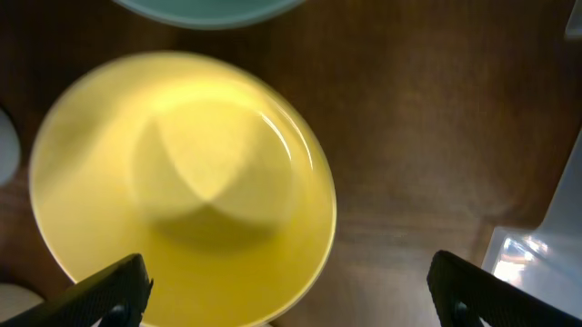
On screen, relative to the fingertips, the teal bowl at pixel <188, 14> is higher.
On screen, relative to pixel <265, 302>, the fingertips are higher.
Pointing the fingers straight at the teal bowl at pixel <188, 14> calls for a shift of 3.5 cm to the left and 7.4 cm up.
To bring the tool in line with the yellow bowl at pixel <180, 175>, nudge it left.
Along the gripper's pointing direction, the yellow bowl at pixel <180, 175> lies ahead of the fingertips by 7.0 cm.
